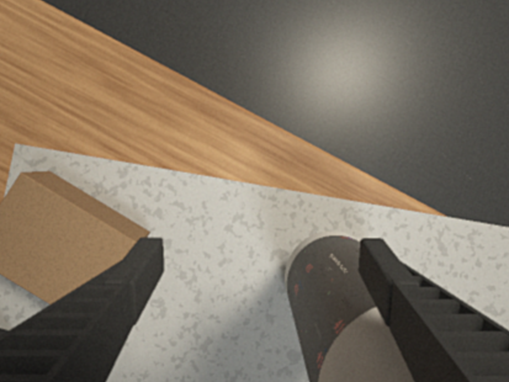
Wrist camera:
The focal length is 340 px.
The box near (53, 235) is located 15.6 centimetres from the end effector's fingertips.
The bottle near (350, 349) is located 4.1 centimetres from the end effector's fingertips.
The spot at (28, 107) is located 22.0 centimetres from the end effector's fingertips.
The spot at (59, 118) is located 20.1 centimetres from the end effector's fingertips.
